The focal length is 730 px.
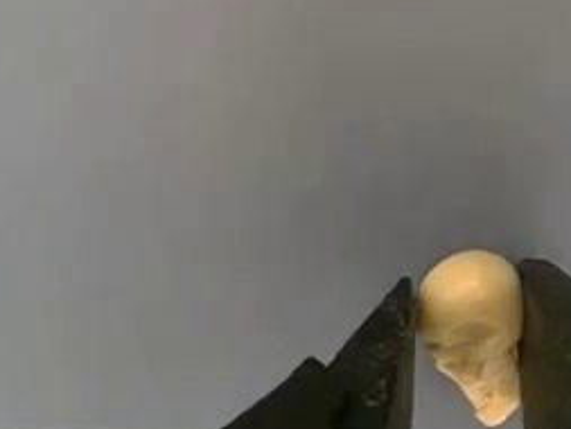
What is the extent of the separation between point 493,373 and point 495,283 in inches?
0.50

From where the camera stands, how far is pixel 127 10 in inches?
4.36

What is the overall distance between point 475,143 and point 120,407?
0.069m

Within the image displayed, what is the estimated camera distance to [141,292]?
11.8 cm

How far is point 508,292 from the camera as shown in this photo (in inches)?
3.74

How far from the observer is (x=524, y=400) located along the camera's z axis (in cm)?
8.5

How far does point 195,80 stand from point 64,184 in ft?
0.085

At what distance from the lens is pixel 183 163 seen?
0.113 metres

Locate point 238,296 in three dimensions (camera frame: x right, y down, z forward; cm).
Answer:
(-0.7, 1.3, 11.6)

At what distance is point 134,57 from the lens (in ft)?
0.367

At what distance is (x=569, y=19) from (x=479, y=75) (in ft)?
0.051

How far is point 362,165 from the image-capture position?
0.110 m

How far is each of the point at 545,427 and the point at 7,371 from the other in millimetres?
84

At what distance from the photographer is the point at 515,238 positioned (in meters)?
0.109

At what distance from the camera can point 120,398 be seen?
0.121 m

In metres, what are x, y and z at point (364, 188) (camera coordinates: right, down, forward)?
(0.012, -0.004, 0.111)

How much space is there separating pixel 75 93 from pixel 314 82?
0.036 m

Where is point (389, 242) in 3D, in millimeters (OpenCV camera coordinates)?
(16, 4, 111)
